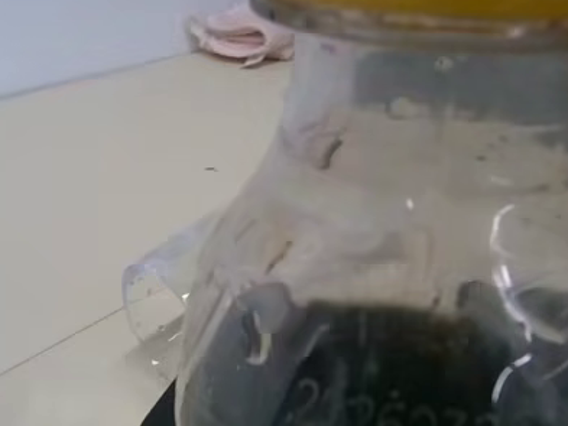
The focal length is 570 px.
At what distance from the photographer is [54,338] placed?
26.2 cm

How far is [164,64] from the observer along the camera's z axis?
2.279 feet

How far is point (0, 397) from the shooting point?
232 millimetres

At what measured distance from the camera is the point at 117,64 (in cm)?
67.6
